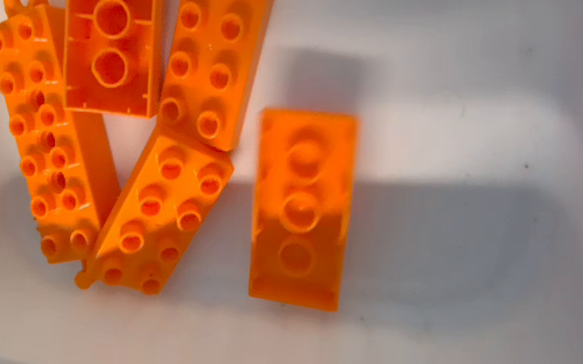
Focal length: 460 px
Query: camera to point (496, 252) distance pls
[centimetres]
Result: 16.1 centimetres
Query: What's the depth to the orange brick seen at (304, 209) (centimetres)?
Result: 14.9 centimetres
Query: Is point (50, 254) nearer to the camera than point (320, 118), or the other way round?
Result: point (320, 118)
Query: Can you tell how far point (59, 275) is from the camera (centimetres)?
Result: 17.7 centimetres
Query: Depth to point (562, 139), please. [centimetres]
Result: 15.2 centimetres
Query: If you stretched a string from point (50, 254) straight to the orange brick seen at (304, 209), how long would it be (centimetres)?
Result: 10.8 centimetres
